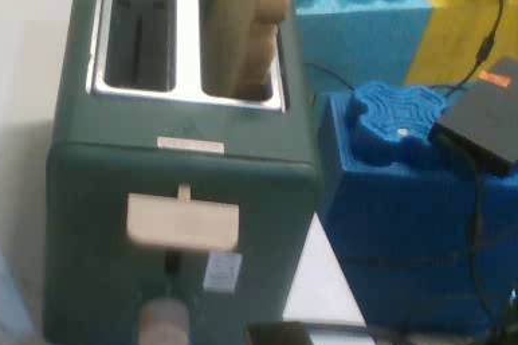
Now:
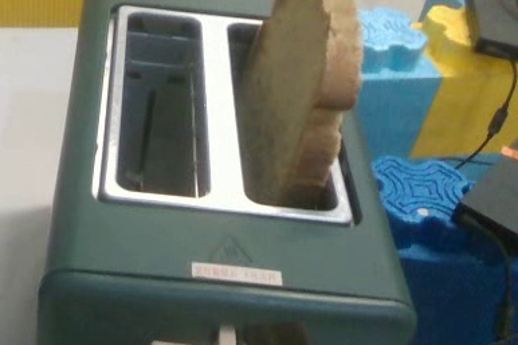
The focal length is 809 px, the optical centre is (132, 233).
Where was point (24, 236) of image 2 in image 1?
[39, 143]
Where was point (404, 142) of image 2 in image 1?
[397, 72]
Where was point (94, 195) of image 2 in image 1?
[87, 90]
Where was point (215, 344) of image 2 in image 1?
[175, 196]
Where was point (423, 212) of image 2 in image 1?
[403, 132]
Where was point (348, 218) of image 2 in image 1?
[280, 106]
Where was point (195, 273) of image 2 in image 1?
[160, 144]
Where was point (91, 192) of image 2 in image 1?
[85, 88]
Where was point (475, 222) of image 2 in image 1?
[448, 140]
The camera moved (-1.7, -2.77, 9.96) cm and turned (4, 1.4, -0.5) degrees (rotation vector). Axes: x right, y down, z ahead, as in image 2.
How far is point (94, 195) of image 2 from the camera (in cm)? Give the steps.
Same point in image 1: (87, 90)
Lens distortion: small
Without the rotation = (87, 90) rotated by (-4, -1.4, 0.5) degrees = (69, 147)
Parallax in y = 147 − 195 = -48 px
Pixels from centre = 147 − 233 = -86 px
Depth = (focal length × move down − pixels from centre × move ahead) ÷ parallax = (809 × (-2.77) − (-86) × 9.96) ÷ (-48) = (-2240.93 − (-856.56)) ÷ (-48) = -1384.37 ÷ (-48) = 28.8 cm
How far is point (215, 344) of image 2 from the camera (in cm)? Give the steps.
Same point in image 1: (175, 196)
Lens distortion: small
Without the rotation = (175, 196) rotated by (-4, -1.4, 0.5) degrees = (155, 253)
Parallax in y = 253 − 344 = -91 px
Pixels from centre = 253 − 233 = 20 px
Depth = (focal length × move down − pixels from centre × move ahead) ÷ parallax = (809 × (-2.77) − 20 × 9.96) ÷ (-91) = (-2240.93 − 199.2) ÷ (-91) = -2440.13 ÷ (-91) = 26.8 cm
